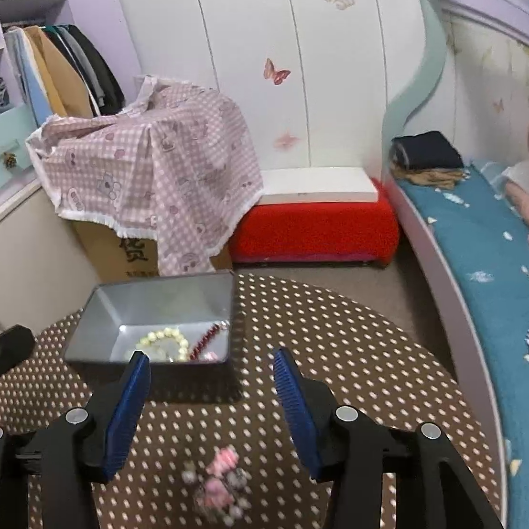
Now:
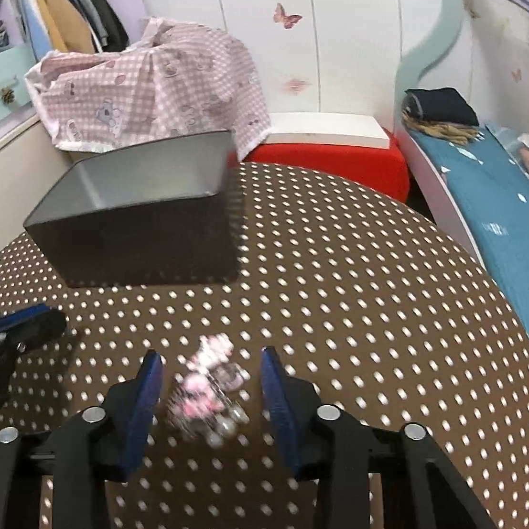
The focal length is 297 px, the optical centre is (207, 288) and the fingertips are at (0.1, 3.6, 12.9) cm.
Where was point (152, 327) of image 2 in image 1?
[176, 439]
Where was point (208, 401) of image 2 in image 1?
[223, 496]
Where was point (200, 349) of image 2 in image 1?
[214, 458]
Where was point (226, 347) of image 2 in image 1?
[233, 457]
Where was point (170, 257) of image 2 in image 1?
[186, 381]
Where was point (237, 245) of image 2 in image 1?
[239, 369]
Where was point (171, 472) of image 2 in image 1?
out of view
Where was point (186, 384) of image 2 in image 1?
[206, 484]
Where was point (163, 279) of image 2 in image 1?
[181, 398]
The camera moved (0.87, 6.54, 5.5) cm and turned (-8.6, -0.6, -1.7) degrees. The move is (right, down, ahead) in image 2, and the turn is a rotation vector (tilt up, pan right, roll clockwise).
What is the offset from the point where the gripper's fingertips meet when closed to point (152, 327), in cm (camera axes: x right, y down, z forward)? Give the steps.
Same point in image 1: (176, 439)
Lens distortion: too large to triangulate
Depth by eye: about 18.6 cm
Right of the camera = (x - centre x) * depth / focal length = (152 - 207) * 18.6 / 297 = -3.4 cm
Down from the camera = (y - centre y) * depth / focal length = (327 - 288) * 18.6 / 297 = 2.4 cm
From the fingertips = (right, down, depth) - fingertips = (-3.4, 2.4, 18.6) - (0.1, 3.6, 12.9) = (-3.5, -1.2, 5.7) cm
If I closed now, would that point be between the fingertips? no
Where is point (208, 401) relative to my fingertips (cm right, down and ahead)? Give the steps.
Same point in image 1: (223, 496)
Lens distortion: too large to triangulate
Depth by eye: about 13.7 cm
Right of the camera: about 0.0 cm
Down from the camera: about 5.5 cm
From the fingertips = (right, down, depth) - fingertips = (0.0, 5.5, 13.7) - (0.1, 3.6, 12.9) = (-0.1, 1.9, 0.8) cm
If I closed now, would that point be between the fingertips? no
